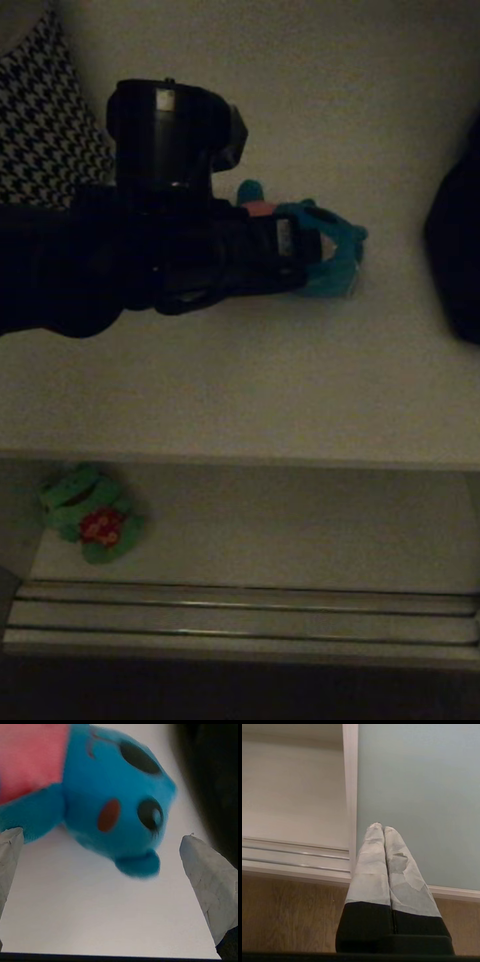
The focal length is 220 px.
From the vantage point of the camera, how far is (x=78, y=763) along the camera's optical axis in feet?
0.448

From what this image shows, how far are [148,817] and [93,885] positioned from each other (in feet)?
0.326

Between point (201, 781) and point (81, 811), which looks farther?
point (201, 781)

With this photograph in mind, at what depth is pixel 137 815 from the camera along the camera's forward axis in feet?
0.447

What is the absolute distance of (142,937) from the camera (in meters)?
0.216

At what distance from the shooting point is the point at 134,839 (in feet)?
0.458

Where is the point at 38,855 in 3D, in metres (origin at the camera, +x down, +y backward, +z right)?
(0.011, -0.189, -0.075)

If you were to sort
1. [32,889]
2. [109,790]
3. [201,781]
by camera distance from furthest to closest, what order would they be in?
1. [201,781]
2. [32,889]
3. [109,790]

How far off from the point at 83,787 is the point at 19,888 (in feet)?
0.339

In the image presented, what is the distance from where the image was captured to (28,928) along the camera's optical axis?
167 mm

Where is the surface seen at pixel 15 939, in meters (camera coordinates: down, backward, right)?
(0.078, -0.160, -0.083)

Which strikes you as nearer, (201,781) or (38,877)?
(38,877)

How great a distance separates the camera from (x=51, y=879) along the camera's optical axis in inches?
7.42

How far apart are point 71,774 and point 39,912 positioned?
11.7 centimetres

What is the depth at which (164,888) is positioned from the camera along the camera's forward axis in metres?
0.247

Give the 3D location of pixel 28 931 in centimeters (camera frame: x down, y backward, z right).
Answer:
(7.4, -16.6, -7.4)

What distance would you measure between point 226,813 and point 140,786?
0.588 feet

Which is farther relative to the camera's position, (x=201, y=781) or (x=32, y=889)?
(x=201, y=781)

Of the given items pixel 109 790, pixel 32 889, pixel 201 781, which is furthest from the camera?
pixel 201 781

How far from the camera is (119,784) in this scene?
13.5 centimetres

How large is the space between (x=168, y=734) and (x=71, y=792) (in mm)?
253

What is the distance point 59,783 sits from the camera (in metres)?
0.141
